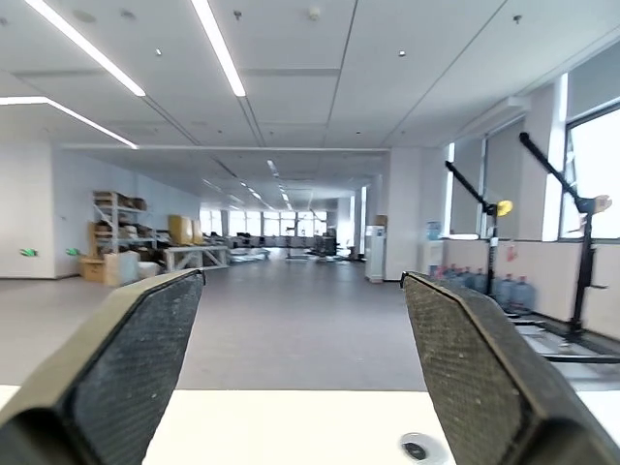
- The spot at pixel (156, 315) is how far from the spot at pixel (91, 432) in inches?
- roughly 1.0 inches
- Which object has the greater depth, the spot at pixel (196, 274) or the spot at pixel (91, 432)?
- the spot at pixel (196, 274)
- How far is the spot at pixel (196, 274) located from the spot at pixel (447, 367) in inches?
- roughly 3.0 inches
